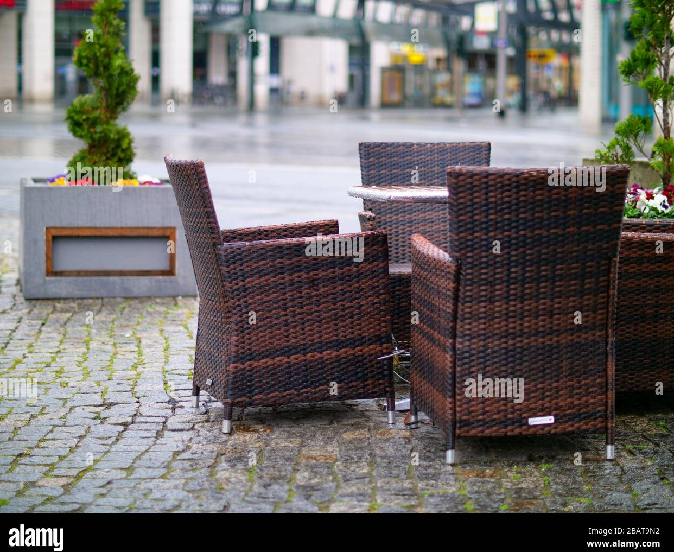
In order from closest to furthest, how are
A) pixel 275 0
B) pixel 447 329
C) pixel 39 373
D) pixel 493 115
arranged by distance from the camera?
pixel 447 329, pixel 39 373, pixel 493 115, pixel 275 0

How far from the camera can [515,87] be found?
234ft

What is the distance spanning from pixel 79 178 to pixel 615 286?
4.72 meters

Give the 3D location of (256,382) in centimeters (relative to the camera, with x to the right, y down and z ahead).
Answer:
(-34, 46, 461)

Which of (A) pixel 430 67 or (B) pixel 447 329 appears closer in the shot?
(B) pixel 447 329

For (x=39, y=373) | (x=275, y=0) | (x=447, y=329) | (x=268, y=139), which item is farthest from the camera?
(x=275, y=0)

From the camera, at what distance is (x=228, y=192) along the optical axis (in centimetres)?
1343

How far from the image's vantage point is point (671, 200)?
5425mm

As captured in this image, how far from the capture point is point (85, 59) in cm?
778

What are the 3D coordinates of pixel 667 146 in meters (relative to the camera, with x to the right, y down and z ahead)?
(1.72, -0.67, 5.63)

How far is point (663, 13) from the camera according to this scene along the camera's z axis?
556 cm

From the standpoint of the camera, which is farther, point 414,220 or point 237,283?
point 414,220

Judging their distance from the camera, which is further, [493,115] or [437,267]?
[493,115]

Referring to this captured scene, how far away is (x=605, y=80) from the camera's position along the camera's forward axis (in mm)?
35131

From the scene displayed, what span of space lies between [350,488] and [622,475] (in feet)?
3.45

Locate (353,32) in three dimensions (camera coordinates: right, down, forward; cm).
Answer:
(82, -1243, 5513)

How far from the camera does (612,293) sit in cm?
412

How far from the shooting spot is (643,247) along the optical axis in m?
4.66

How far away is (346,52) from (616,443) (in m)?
58.9

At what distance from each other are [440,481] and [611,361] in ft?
2.68

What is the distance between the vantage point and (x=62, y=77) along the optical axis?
55.9m

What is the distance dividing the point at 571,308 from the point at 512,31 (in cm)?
5978

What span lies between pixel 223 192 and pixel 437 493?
9.83m
